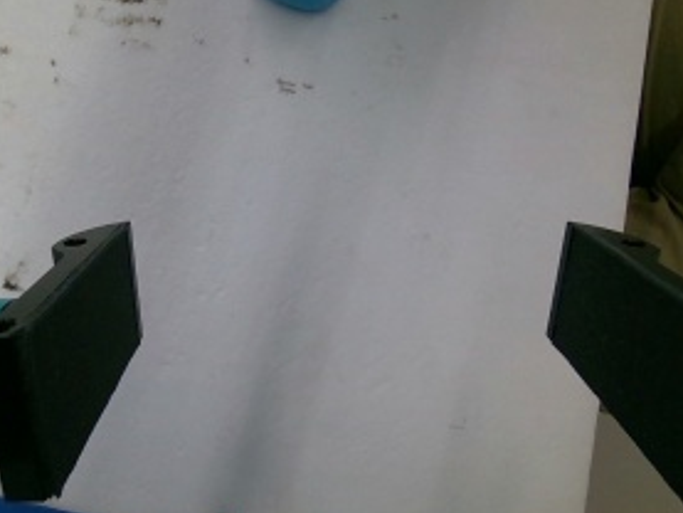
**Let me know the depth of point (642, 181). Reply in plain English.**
Point (642, 181) sits 472 mm from the camera.

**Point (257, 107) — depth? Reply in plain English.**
The camera sees point (257, 107) at a depth of 234 mm.

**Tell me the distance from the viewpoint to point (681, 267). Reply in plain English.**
Looking through the camera, point (681, 267) is about 383 mm away.

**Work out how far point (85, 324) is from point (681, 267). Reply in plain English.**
Point (681, 267) lies at a distance from point (85, 324) of about 406 mm.

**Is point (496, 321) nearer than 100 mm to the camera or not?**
No.

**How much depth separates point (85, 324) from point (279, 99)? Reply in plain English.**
The camera's distance to point (279, 99) is greater than its distance to point (85, 324) by 155 mm.

